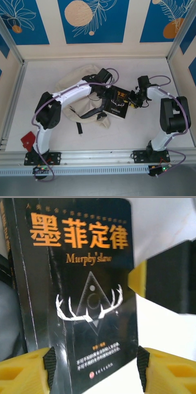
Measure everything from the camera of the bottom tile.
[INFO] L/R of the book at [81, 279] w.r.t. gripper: left
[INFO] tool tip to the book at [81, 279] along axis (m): 0.086
